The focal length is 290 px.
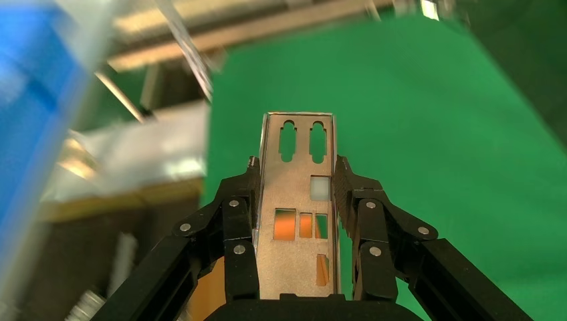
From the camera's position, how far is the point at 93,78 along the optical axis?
0.938 ft

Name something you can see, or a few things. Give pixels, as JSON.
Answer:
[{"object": "plate", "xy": [297, 228]}]
